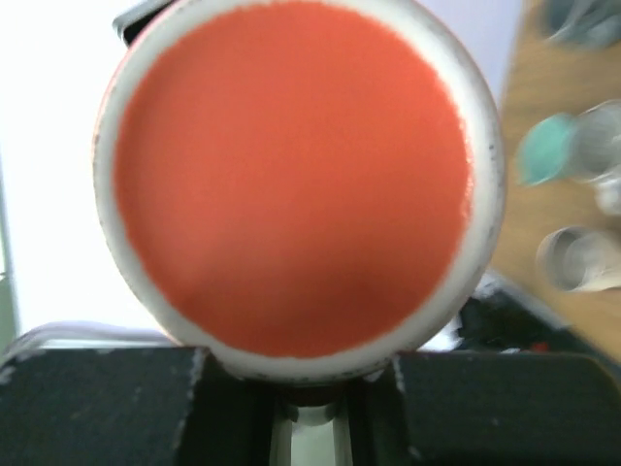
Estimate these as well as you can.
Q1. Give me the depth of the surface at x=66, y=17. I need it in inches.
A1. Estimated at 25.0 inches.

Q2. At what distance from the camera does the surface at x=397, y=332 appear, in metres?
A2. The camera is 0.067 metres from the surface at x=397, y=332.

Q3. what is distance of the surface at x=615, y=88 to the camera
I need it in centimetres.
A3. Close to 49.1 centimetres.

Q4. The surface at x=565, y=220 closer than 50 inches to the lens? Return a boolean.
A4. true

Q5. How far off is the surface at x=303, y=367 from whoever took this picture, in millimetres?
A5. Roughly 67 millimetres from the viewpoint.

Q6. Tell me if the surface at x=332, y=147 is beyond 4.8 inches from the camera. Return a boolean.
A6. false

